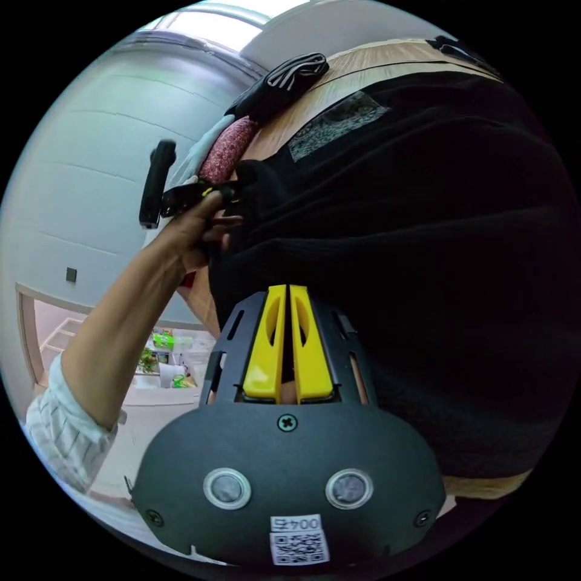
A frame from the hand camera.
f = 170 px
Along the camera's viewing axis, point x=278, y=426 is 0.04 m out.
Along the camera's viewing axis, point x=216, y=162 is 0.52 m out.
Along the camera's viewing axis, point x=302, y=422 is 0.05 m out.
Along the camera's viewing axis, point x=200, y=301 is 0.50 m out.
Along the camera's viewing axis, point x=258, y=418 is 0.05 m out.
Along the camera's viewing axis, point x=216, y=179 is 0.56 m out.
